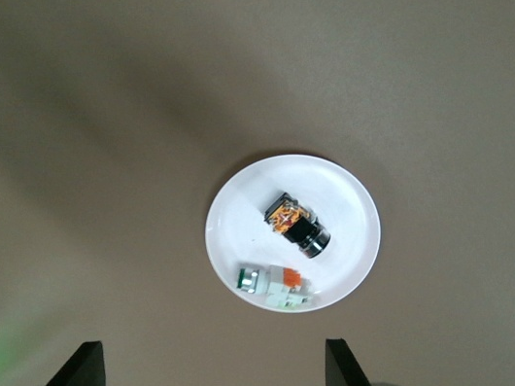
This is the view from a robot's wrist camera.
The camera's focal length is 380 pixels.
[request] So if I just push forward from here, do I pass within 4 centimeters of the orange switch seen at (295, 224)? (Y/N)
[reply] N
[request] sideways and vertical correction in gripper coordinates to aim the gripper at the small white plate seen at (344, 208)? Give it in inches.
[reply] right 4.9 inches, up 1.3 inches
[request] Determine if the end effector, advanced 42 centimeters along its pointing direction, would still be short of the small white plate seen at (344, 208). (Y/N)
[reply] N
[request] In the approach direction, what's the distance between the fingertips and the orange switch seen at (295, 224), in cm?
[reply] 21.9 centimeters
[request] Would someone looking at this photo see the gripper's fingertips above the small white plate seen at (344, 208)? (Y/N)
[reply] N
